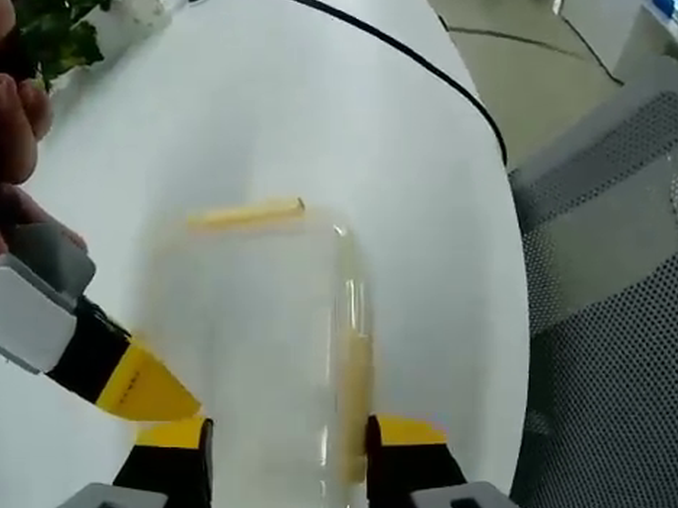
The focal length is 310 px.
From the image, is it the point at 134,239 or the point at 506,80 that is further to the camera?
the point at 506,80

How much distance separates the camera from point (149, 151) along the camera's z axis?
269mm

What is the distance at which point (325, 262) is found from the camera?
0.675 feet

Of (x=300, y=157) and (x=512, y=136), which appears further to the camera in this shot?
(x=512, y=136)

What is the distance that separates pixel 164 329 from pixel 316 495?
6.63 inches

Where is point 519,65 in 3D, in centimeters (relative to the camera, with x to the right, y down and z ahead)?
(92.7, -94.4, 111.3)

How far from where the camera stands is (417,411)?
16.9 cm

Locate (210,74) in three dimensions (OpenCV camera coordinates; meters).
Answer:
(-0.143, -0.217, 0.294)

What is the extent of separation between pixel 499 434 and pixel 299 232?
19.9 centimetres

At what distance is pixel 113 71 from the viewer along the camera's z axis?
1.207 ft

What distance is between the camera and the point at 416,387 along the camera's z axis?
0.174 metres

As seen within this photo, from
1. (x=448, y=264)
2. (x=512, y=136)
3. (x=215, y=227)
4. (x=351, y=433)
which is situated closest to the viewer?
(x=351, y=433)

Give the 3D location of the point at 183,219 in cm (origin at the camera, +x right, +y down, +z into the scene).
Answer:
(-13.0, -3.1, 23.3)

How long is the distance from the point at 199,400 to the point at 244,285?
9.1cm

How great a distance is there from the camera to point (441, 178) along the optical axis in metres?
0.216

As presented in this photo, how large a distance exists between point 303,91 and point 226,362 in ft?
0.798

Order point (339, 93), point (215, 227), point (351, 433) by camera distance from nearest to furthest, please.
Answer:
point (351, 433)
point (215, 227)
point (339, 93)

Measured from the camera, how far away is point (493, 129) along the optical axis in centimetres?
22.6

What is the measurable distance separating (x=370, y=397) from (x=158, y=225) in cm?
22.1

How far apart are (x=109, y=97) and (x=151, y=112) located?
0.157 m

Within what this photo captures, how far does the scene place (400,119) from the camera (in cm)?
23.7

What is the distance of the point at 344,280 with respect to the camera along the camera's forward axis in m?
0.201

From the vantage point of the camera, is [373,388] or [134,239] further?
[134,239]
